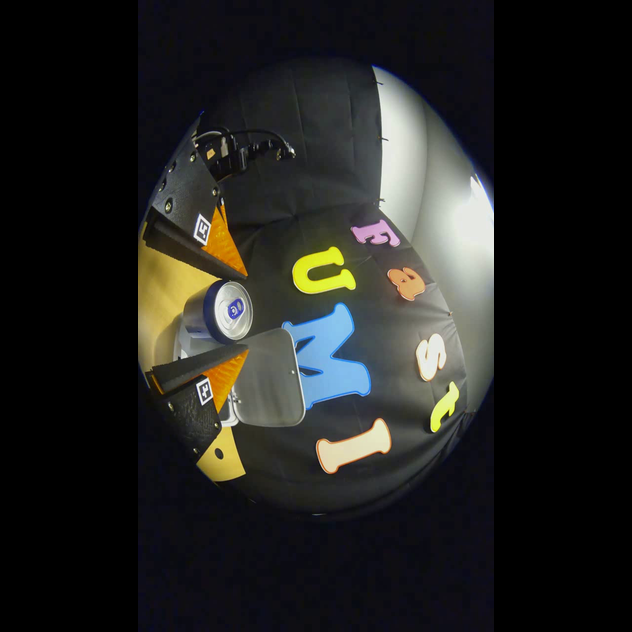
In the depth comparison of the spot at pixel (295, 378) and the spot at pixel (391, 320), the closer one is the spot at pixel (295, 378).
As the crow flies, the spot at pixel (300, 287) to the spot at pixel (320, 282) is 10 cm.
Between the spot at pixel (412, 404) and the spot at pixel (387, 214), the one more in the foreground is the spot at pixel (412, 404).
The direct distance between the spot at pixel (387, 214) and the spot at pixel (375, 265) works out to 121 cm.
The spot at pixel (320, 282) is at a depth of 65 cm.
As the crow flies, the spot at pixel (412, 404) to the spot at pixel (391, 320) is 34 cm.
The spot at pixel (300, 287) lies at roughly 65 cm from the camera.
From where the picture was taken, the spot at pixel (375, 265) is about 67 cm away.
